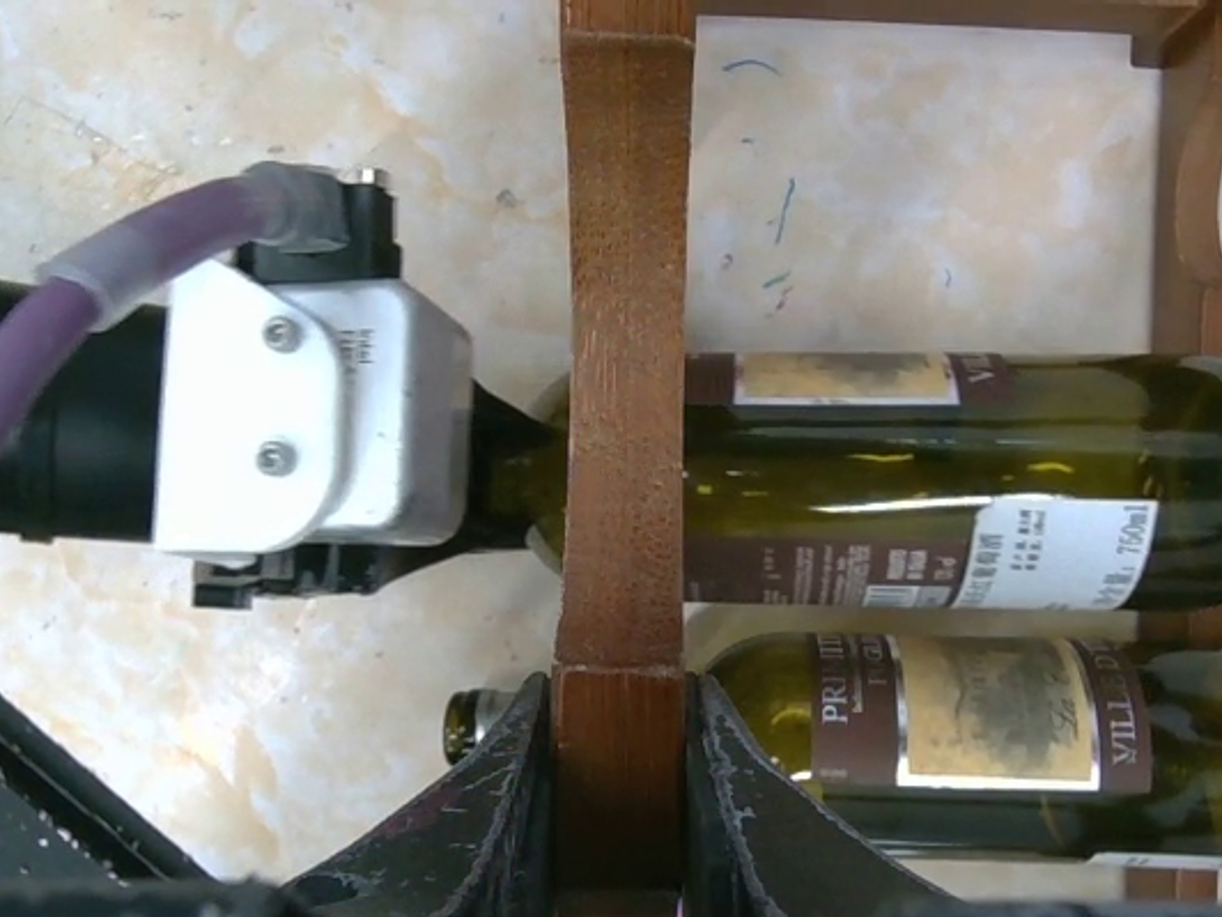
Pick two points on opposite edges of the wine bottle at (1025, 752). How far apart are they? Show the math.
True size ≈ 6.7 cm
Endpoints: (1022, 855), (1029, 639)
Apparent size = √((1029 - 1022)² + (855 - 639)²) = 216 px
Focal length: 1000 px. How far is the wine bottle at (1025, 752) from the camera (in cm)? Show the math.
Depth = focal length × true size / apparent size = 1000 × 6.7 / 216 = 31.0 cm
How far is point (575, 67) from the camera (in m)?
0.111
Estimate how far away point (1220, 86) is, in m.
0.343
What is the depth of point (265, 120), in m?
0.361
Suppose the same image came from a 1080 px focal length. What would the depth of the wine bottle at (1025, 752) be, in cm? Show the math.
Depth = focal length × true size / apparent size = 1080 × 6.7 / 216 = 33.5 cm
